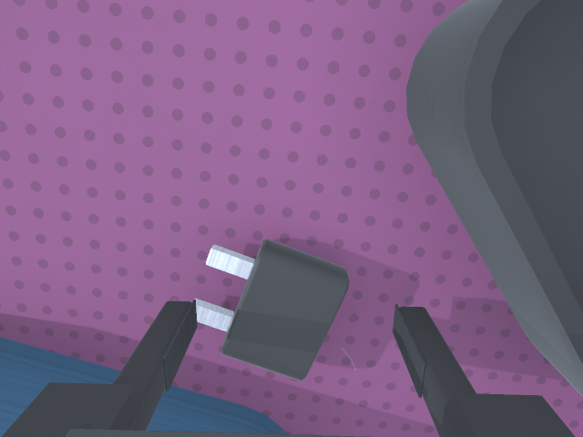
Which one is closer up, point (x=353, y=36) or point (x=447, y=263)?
point (x=353, y=36)
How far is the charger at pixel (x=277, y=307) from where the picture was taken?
approx. 13.0cm
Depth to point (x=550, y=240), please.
approx. 13.4cm
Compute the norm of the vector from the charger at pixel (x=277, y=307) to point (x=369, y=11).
approx. 9.6cm
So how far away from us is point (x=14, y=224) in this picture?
approx. 13.9cm
